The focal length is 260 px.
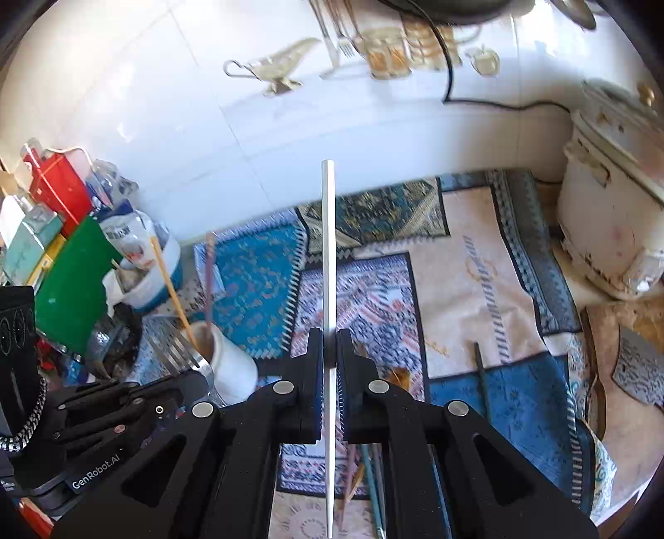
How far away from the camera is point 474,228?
366 millimetres

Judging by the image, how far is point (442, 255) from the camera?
1.169ft

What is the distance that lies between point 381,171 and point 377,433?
0.383 metres

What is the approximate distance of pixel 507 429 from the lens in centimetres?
19.0

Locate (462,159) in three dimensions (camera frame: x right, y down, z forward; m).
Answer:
(0.219, -0.183, 0.335)

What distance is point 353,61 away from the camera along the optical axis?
0.795 ft

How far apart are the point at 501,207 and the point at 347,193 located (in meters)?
0.264

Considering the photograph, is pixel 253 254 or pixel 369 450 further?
pixel 253 254

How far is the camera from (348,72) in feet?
0.843

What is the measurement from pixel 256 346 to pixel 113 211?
1.117ft

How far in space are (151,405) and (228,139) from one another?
0.376 metres

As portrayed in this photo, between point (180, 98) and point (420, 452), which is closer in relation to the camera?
point (420, 452)

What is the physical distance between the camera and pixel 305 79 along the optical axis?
26.8cm

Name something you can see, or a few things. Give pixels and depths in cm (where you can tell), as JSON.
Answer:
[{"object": "white tiled wall", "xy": [208, 125], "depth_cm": 32.0}, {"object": "cup", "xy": [228, 361], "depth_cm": 27.0}, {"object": "white chopstick", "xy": [329, 249]}]

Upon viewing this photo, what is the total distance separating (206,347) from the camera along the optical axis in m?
0.286

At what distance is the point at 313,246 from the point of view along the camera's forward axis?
45.1cm

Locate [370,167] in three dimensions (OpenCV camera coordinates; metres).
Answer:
(0.072, -0.167, 0.373)

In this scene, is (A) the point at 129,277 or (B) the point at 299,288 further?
(A) the point at 129,277
